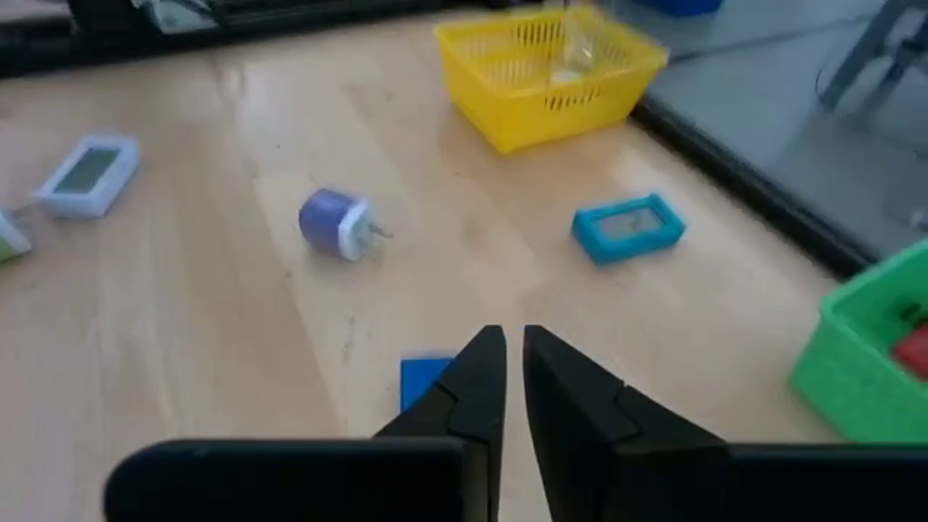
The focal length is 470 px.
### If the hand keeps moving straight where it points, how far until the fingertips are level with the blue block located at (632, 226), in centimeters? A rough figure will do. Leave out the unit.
19

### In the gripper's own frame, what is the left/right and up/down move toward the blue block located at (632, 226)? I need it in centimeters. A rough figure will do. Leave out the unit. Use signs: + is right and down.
+9, +3

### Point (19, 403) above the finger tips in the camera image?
no

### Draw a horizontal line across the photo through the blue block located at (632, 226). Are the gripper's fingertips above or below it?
below

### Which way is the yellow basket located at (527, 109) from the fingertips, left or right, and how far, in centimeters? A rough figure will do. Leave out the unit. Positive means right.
+3

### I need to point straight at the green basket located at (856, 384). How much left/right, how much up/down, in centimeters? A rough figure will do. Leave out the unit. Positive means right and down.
+16, +6

